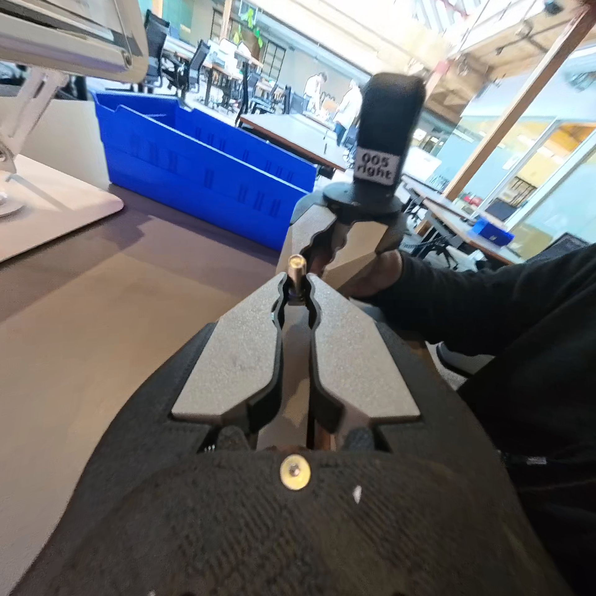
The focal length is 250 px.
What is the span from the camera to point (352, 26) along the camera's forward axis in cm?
496.0

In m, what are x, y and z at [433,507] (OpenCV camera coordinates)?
(0.024, 0.038, 0.045)

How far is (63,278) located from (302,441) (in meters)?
0.237

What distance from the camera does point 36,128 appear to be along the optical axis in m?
0.379

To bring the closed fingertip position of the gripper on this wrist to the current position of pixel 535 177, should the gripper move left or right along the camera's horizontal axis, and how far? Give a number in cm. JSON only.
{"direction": "right", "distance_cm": 391.8}

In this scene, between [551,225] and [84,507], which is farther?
[551,225]

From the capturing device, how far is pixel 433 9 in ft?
14.831

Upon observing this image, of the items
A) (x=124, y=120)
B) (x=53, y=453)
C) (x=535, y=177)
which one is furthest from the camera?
(x=535, y=177)

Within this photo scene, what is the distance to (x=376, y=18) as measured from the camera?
476.2cm

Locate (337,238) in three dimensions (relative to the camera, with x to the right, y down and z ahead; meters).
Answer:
(0.035, -0.054, 0.225)

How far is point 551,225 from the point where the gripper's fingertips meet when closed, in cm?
516.4

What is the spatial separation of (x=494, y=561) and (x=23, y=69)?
3.920m

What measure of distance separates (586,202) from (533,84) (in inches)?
65.75

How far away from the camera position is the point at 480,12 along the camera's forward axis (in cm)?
398.2

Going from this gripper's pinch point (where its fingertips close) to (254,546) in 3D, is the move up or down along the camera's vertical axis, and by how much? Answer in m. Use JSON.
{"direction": "down", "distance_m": 0.055}

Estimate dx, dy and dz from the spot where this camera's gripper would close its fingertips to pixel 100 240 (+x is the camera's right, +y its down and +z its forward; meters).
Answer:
(-0.206, -0.045, 0.108)

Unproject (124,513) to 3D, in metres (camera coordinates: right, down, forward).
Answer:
(-0.031, 0.038, 0.044)

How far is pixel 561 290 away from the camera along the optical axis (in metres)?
0.304

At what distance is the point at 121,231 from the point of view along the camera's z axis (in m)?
0.283

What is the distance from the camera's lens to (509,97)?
4.525 meters

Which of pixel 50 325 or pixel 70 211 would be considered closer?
pixel 50 325

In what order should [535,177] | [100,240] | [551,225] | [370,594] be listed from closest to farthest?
[370,594] < [100,240] < [551,225] < [535,177]

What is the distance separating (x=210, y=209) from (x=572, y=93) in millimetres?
5839

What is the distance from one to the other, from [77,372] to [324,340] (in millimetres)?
175

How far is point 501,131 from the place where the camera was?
3455 millimetres

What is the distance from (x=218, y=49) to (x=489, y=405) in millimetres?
6446

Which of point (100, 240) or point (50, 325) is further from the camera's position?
point (100, 240)
